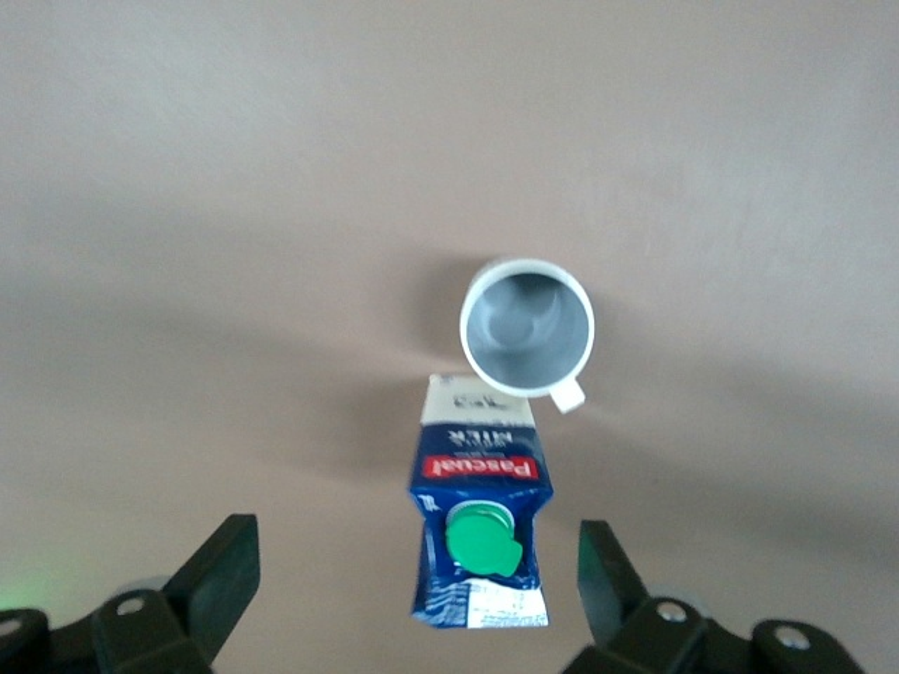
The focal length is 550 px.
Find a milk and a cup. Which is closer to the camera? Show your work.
Milk: pixel (479, 530), depth: about 25.5 cm
Cup: pixel (527, 326), depth: about 42.8 cm
Comparison: 25.5 < 42.8
Closer: milk
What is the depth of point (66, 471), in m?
0.471
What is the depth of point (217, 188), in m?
0.413
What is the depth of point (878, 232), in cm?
40.6
